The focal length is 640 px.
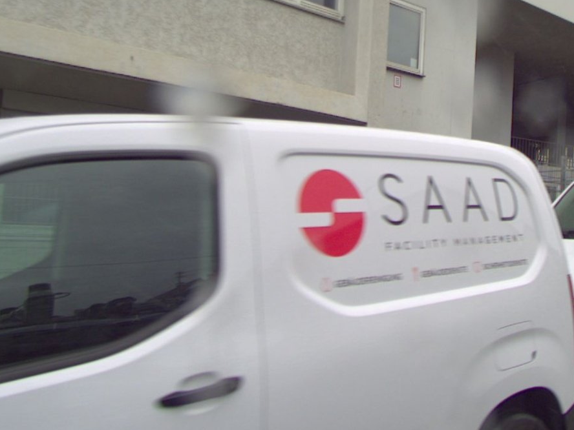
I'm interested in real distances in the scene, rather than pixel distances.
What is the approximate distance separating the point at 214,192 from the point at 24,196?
497 millimetres

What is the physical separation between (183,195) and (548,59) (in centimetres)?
2171

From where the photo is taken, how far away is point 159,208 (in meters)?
1.78

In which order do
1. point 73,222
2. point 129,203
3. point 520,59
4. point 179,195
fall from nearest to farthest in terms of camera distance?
point 73,222, point 129,203, point 179,195, point 520,59

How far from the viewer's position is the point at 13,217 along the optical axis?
1576 millimetres

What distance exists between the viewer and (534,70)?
22.5m

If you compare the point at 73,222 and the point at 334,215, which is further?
the point at 334,215

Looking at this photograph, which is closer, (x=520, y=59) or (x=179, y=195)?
(x=179, y=195)

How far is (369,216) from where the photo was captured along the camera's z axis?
213cm

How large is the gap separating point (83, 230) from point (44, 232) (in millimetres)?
93

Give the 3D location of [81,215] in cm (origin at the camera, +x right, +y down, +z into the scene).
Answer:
(-51, 0, 168)

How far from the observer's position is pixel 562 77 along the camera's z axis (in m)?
23.3

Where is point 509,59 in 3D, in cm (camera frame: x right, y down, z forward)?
(720, -483, 1995)

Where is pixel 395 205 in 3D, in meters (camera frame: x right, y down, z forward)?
(0.40, -0.03, 2.31)

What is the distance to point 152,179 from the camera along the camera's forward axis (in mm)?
1854

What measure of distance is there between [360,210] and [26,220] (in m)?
0.99

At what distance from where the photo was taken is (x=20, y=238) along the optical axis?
1602mm

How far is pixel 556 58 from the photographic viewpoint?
67.9 feet

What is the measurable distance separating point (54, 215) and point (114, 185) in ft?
0.52

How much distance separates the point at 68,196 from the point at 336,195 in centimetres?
84

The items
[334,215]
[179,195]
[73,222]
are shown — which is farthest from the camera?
[334,215]

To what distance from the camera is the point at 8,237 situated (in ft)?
5.09

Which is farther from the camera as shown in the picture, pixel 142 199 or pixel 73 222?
pixel 142 199
